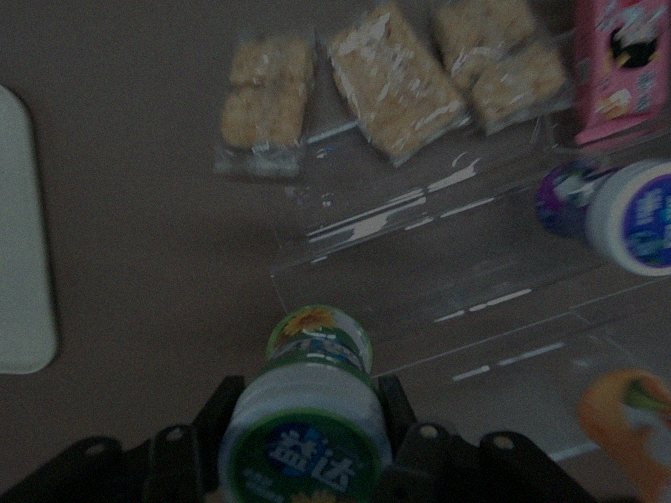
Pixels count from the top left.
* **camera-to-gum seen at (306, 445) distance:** 11.4 cm
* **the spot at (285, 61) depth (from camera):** 30.2 cm
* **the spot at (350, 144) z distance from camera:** 34.2 cm
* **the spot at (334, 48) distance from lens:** 30.6 cm
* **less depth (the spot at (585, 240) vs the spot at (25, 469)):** The spot at (585, 240)
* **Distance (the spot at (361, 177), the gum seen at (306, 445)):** 26.4 cm
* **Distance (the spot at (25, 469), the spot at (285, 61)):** 48.4 cm
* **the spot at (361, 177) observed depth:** 34.8 cm
